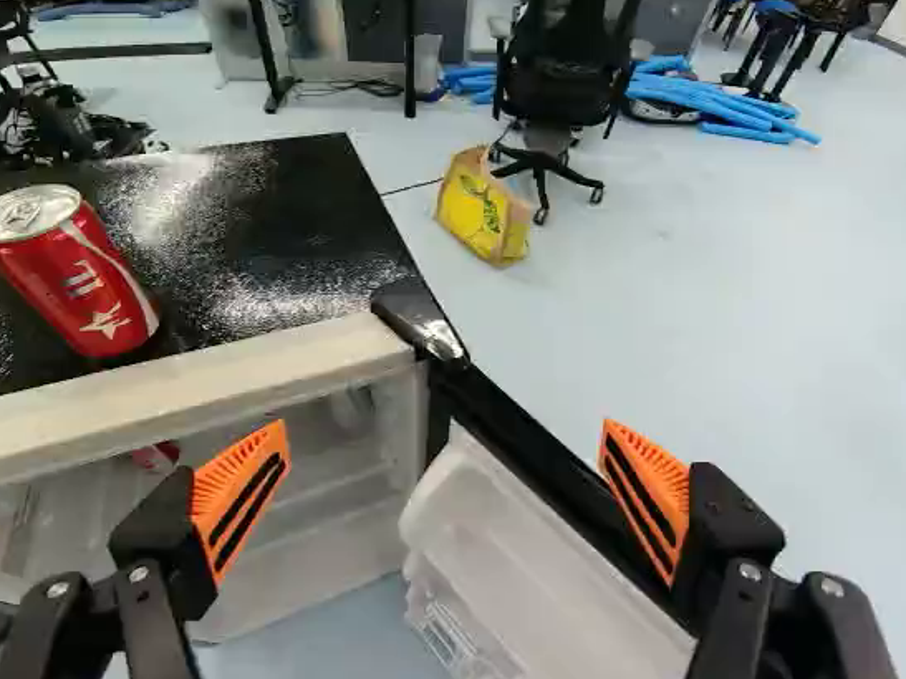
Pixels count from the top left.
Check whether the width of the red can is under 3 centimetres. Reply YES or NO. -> NO
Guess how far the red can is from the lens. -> Approximately 21.0 centimetres.
